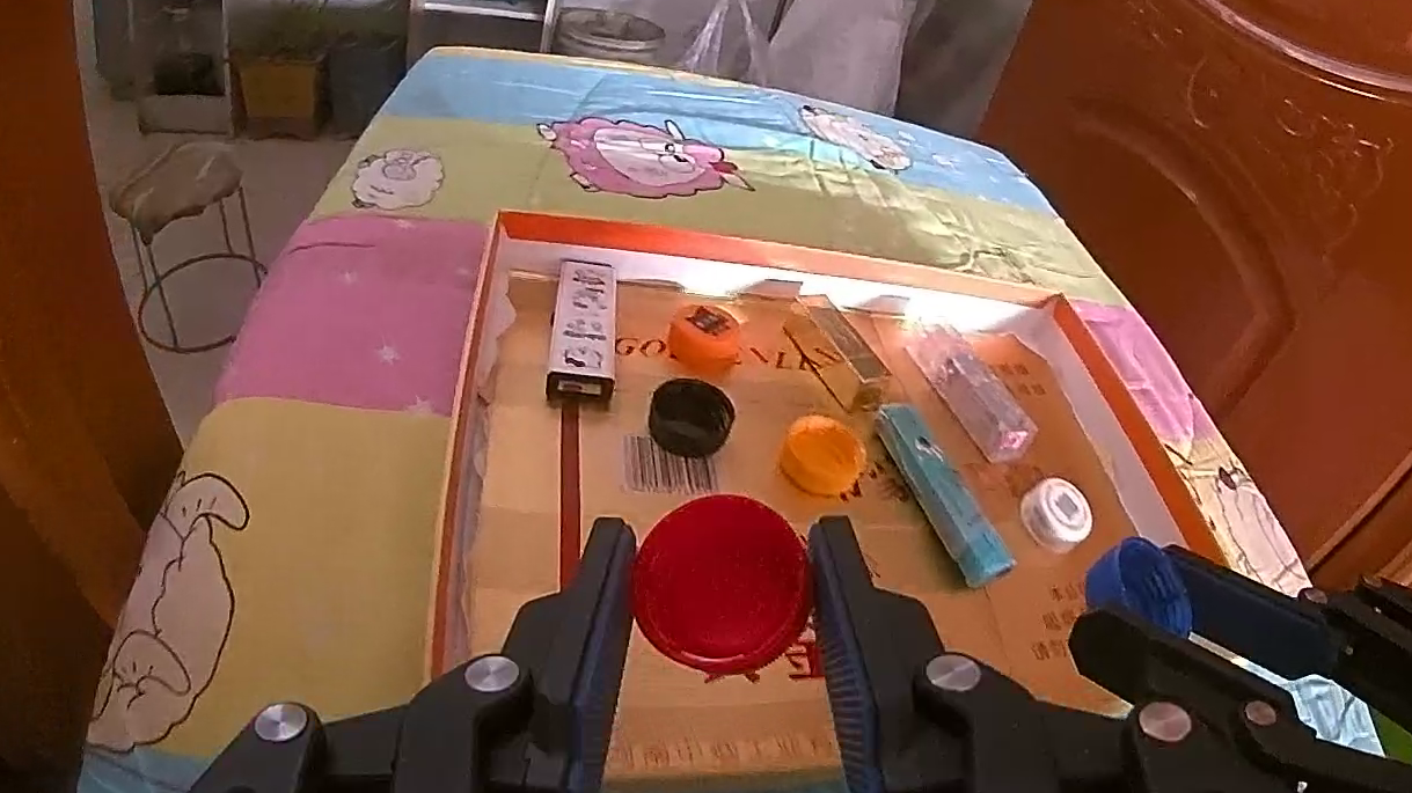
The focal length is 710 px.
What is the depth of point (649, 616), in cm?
11.5
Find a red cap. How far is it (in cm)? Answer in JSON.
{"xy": [722, 571], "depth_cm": 11.8}
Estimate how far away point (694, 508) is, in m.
0.123
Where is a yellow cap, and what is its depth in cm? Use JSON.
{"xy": [819, 456], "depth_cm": 25.5}
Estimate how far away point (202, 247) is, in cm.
115.1
